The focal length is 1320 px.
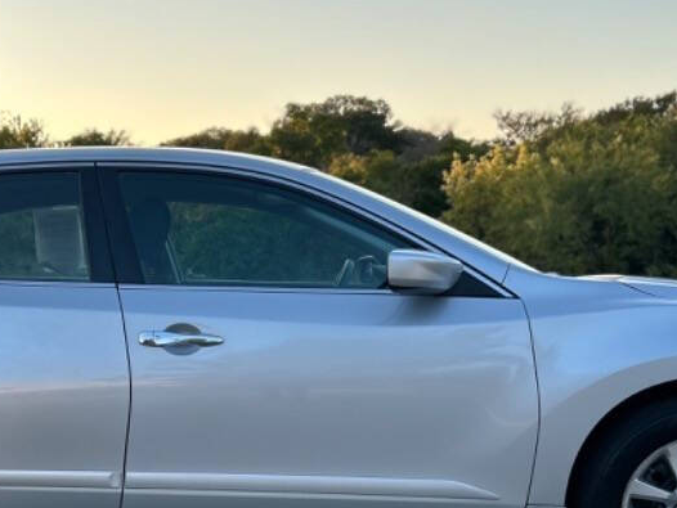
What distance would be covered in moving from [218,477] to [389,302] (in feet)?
2.82

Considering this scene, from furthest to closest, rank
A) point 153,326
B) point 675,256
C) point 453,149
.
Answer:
point 453,149 > point 675,256 > point 153,326

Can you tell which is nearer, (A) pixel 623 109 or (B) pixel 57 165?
(B) pixel 57 165

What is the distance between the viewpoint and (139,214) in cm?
482

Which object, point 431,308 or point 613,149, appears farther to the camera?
point 613,149

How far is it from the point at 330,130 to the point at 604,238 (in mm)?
13792

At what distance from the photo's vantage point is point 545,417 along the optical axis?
463cm

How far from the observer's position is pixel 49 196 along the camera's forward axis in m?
4.82

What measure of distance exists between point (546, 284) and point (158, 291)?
138 centimetres

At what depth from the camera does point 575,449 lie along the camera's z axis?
466 centimetres

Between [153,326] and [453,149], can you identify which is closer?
[153,326]

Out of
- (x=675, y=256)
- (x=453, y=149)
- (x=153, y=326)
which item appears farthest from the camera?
(x=453, y=149)

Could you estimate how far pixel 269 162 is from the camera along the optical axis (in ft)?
16.1

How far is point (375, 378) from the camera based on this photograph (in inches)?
180

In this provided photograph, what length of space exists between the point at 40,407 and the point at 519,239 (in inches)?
1718

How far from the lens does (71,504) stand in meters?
4.51

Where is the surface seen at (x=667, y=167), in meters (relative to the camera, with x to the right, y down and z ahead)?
(11.38, -2.94, 47.94)

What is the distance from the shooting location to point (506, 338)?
467cm

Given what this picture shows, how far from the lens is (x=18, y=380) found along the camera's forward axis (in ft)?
14.6

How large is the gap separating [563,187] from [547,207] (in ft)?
3.20

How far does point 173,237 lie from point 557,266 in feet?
134

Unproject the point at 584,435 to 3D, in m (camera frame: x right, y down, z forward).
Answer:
(0.85, 0.63, 4.66)

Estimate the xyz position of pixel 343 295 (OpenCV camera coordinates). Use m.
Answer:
(0.01, 0.15, 4.69)
